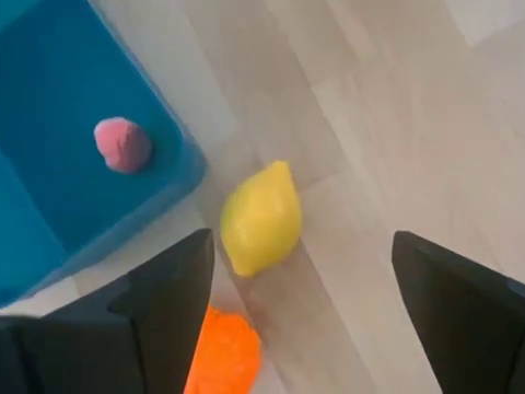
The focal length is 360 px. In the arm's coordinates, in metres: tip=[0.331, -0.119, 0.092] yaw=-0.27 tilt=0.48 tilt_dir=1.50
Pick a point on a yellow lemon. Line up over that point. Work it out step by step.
Yellow lemon: at (261, 217)
Going straight down, the gripper lands at: (306, 247)
Gap right in the picture: about -0.022 m
Gap up in the picture: about 0.016 m
Picture right, in the arm's axes = (cos(yaw), sin(yaw)) = (cos(-0.27), sin(-0.27)) = (0.964, -0.267)
Picture up, in the arm's axes = (-sin(yaw), cos(yaw)) = (0.267, 0.964)
Move = gap right * picture right + gap up * picture up = -0.022 * (0.964, -0.267) + 0.016 * (0.267, 0.964) = (-0.017, 0.021) m
Target = tip + move = (0.331, -0.119) + (-0.017, 0.021) = (0.314, -0.098) m
Length of the move = sqrt((-0.017)^2 + 0.021^2) = 0.027 m
Already lined up (within 0.02 m)? 0.027 >= 0.02, so no
